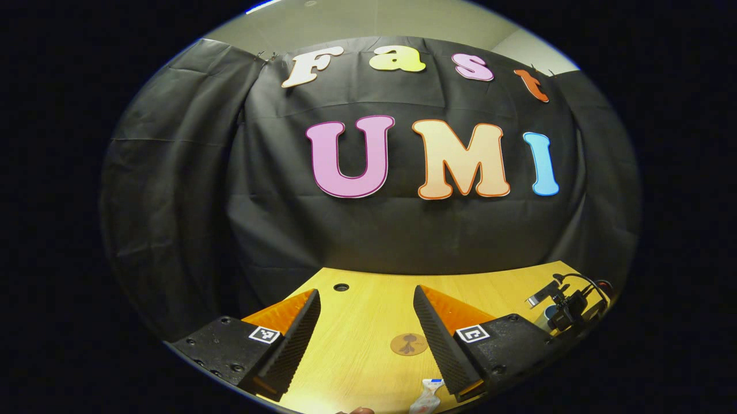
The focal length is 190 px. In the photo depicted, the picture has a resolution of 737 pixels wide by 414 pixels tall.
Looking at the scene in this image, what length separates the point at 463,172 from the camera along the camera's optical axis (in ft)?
1.820

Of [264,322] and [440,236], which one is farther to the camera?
[440,236]

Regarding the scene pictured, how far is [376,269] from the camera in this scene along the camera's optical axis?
651mm

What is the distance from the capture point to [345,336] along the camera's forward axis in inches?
13.02

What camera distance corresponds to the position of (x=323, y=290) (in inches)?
21.22

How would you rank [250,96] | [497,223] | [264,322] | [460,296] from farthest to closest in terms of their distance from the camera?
[250,96], [497,223], [460,296], [264,322]

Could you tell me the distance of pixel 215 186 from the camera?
0.581 meters

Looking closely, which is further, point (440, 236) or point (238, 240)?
point (238, 240)

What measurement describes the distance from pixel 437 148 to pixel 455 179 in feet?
0.430

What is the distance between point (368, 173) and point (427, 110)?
35.8 centimetres

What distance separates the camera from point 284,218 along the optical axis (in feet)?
2.204

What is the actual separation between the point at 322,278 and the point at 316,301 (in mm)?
546

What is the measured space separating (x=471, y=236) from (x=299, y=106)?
0.900 m

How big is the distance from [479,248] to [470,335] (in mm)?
635

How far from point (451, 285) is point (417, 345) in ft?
0.989

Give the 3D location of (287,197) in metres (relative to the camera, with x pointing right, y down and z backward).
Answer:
(-0.307, -0.057, -0.655)

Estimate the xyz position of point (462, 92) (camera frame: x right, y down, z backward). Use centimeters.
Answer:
(38.2, -54.7, -52.8)

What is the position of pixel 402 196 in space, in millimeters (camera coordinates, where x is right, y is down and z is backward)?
(114, -53, -597)

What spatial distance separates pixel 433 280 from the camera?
58.1 cm

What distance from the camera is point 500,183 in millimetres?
537

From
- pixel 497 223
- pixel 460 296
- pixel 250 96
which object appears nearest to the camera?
pixel 460 296

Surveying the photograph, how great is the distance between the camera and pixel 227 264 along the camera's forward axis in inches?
24.49
